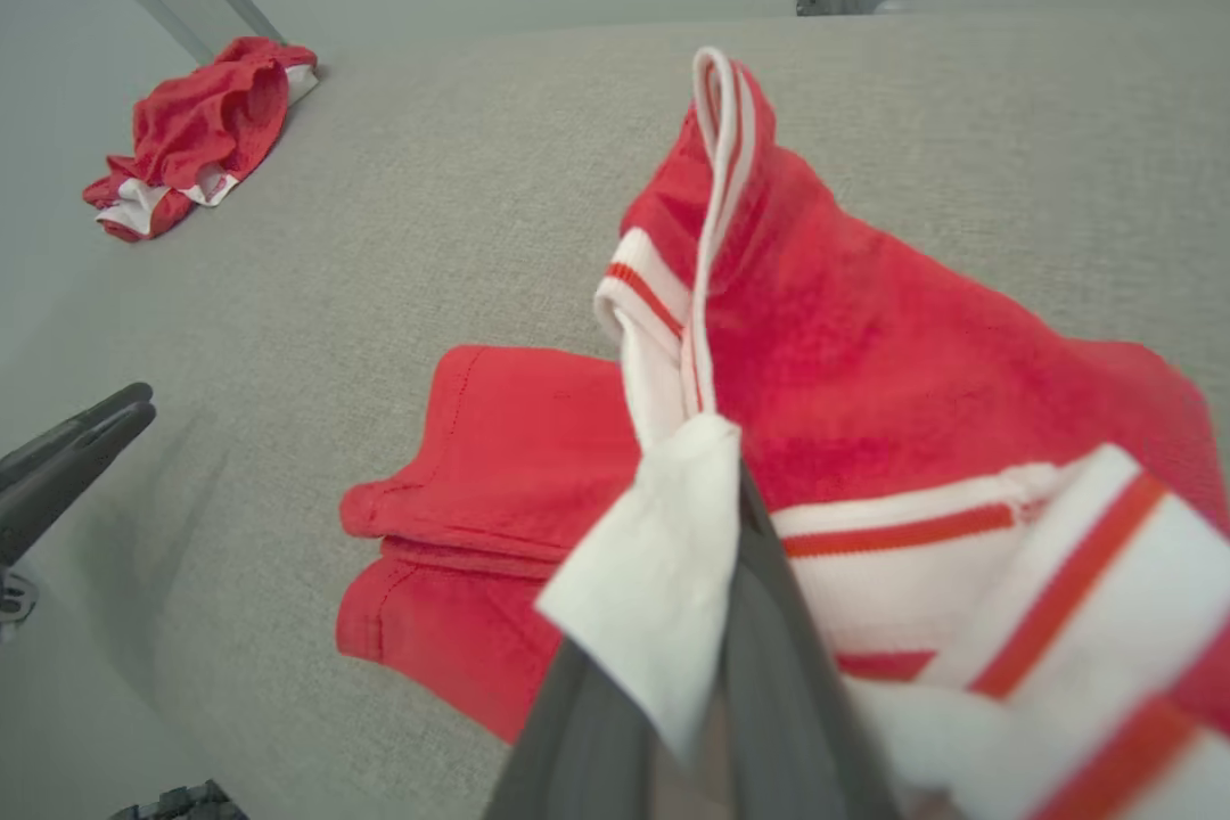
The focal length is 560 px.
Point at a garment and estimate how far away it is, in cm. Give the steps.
Location: (211, 115)
Edge pixels: (102, 223), (290, 47)
Apparent span = √((290 - 102)² + (223 - 47)²) = 258 px
Physical span ≈ 20.9 cm
Distance from the camera = focal length × physical span / apparent span = 560 × 20.9 / 258 = 45.4 cm
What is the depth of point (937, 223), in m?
0.221
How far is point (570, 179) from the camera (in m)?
0.296
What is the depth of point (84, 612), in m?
0.293
